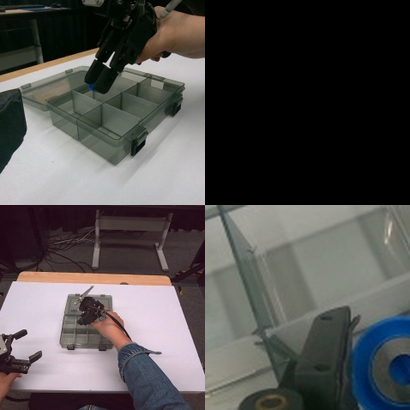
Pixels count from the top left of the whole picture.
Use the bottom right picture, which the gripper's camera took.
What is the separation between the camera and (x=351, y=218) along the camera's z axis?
0.164 m

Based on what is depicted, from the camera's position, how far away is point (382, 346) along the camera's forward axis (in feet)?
0.299

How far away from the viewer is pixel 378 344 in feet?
0.299

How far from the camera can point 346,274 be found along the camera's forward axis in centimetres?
16.0

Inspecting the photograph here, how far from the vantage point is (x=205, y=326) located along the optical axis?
163mm

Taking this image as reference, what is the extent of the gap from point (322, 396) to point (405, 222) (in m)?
0.115

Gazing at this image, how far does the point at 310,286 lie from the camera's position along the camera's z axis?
0.161m

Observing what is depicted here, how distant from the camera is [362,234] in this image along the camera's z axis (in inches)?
6.40

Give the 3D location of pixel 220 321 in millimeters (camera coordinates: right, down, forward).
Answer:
(-34, 5, 163)

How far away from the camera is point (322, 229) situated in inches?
6.50

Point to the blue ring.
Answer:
(403, 371)

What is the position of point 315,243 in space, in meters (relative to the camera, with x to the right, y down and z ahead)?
(0.004, -0.026, 0.164)
